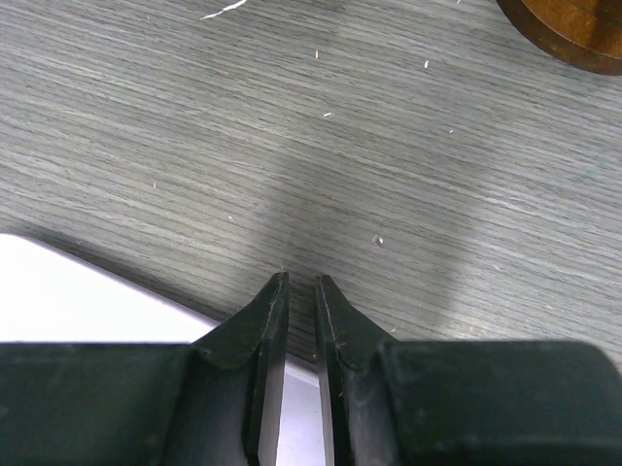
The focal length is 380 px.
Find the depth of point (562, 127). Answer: 14.1 centimeters
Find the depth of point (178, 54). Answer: 15.9 centimeters
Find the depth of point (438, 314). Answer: 14.7 centimeters
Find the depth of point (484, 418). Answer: 2.9 centimeters
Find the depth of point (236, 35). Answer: 15.6 centimeters
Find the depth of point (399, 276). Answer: 14.9 centimeters
